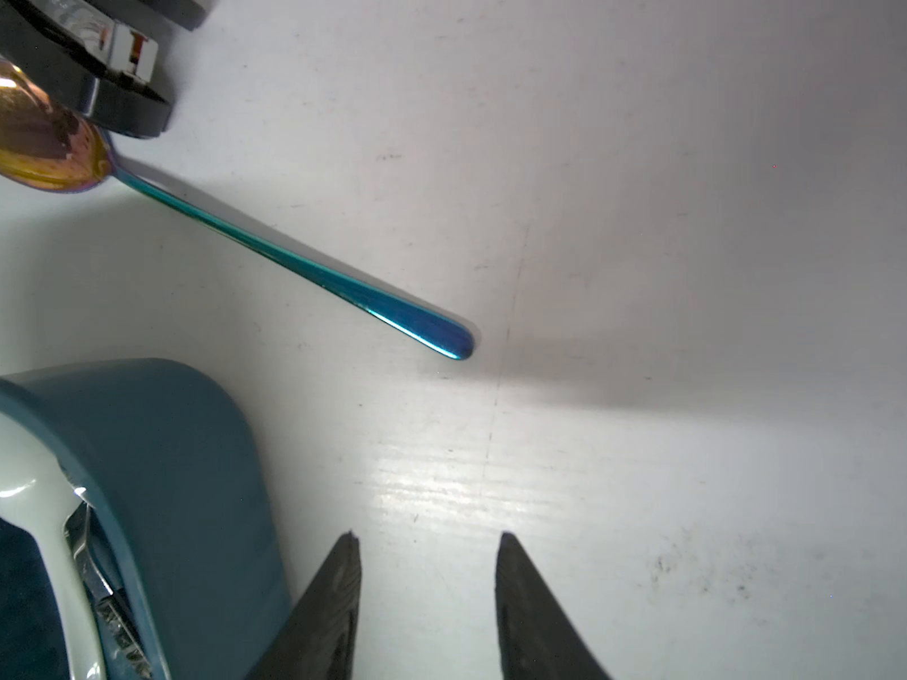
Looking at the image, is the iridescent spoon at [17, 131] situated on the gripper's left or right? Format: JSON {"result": "left"}
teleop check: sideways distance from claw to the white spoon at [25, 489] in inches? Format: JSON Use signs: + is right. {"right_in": -6.7}
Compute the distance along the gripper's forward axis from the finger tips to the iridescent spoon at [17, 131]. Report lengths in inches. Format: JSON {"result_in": 3.5}
